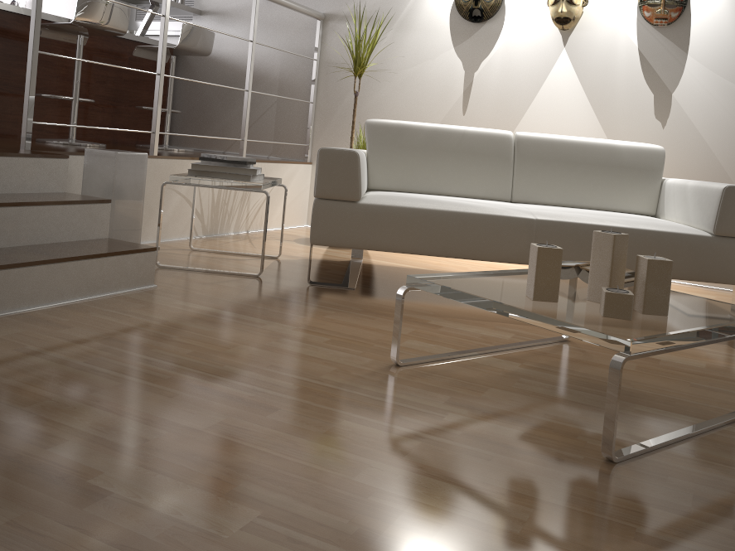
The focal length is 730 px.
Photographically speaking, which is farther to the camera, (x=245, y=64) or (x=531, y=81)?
(x=245, y=64)

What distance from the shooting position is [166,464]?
1361 millimetres

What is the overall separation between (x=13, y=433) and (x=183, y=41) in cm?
373

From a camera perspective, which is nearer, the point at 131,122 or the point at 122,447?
the point at 122,447

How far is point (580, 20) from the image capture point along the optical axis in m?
4.10

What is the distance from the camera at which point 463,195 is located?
135 inches

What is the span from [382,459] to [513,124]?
10.8ft

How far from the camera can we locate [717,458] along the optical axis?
63.9 inches

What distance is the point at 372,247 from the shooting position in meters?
2.89

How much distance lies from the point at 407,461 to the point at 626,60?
3318 mm

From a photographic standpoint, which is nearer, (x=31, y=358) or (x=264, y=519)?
(x=264, y=519)

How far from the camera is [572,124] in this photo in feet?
13.8

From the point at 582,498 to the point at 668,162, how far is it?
122 inches

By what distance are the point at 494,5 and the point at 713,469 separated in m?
3.41

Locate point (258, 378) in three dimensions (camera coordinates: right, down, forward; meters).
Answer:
(-0.27, 0.25, 1.86)

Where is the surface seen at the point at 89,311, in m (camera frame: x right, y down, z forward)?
(-0.88, 0.11, 2.34)

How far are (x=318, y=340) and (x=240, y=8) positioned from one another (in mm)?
3714

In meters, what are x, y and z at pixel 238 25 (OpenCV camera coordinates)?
(-0.96, -1.85, 5.19)

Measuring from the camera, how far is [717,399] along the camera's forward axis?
203cm

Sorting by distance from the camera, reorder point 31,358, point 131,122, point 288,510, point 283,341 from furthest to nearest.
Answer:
point 131,122 → point 283,341 → point 31,358 → point 288,510

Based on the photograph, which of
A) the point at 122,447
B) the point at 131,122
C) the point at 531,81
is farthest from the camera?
the point at 131,122

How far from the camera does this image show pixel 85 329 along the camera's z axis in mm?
2136

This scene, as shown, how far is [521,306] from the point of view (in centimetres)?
176
